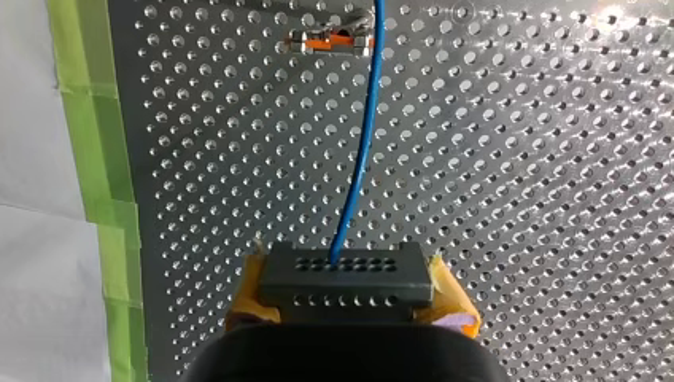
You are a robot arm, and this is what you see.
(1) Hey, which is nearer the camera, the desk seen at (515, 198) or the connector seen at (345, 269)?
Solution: In the comparison between the desk seen at (515, 198) and the connector seen at (345, 269), the closer to the camera is the connector.
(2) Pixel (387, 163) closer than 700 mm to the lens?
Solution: yes
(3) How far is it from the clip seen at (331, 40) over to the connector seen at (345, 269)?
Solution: Measured in 3D, the distance from the clip seen at (331, 40) to the connector seen at (345, 269) is 117 mm.
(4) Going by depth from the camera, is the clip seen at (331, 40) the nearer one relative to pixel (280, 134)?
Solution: yes
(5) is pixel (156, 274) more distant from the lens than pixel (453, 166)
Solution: yes
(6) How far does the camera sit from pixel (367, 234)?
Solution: The distance between the camera and pixel (367, 234) comes out to 414 mm.
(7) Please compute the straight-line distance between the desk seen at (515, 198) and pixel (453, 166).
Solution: The desk seen at (515, 198) and pixel (453, 166) are 56 mm apart.
